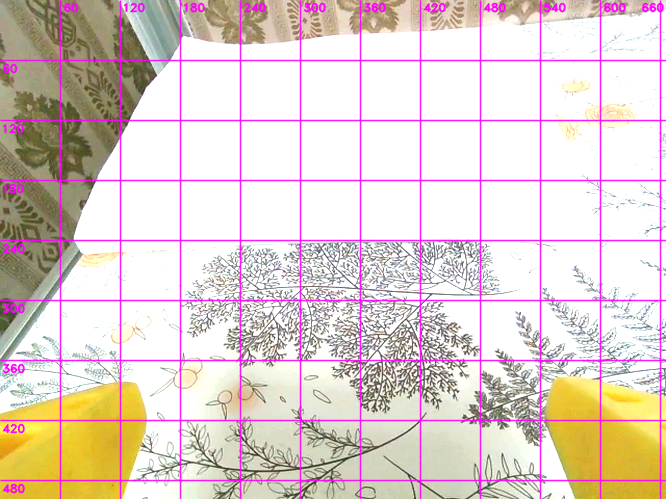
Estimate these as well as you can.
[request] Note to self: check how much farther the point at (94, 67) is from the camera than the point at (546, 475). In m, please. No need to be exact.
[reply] Just about 0.22 meters.
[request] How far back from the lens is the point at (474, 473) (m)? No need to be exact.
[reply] Close to 0.14 meters.
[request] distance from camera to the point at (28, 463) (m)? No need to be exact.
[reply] About 0.06 meters from the camera.
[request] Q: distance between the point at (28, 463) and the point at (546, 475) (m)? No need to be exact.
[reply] It's about 0.15 meters.
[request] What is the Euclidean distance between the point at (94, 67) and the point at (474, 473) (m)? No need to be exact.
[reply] Roughly 0.42 meters in a straight line.
